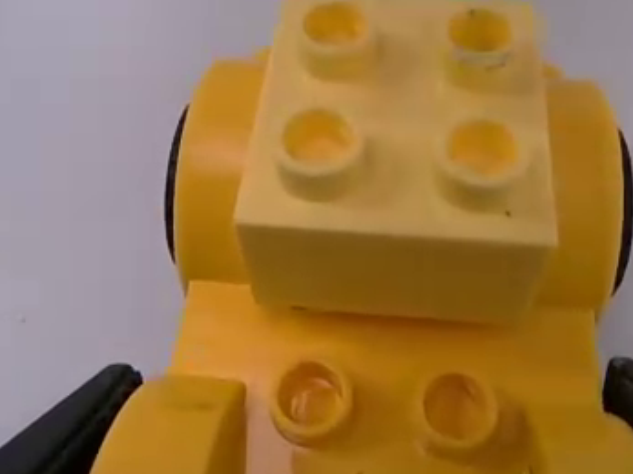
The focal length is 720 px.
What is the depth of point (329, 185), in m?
0.07
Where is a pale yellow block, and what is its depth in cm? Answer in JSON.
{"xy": [394, 261], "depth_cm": 7.7}
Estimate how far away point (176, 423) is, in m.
0.07
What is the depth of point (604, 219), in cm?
8.9
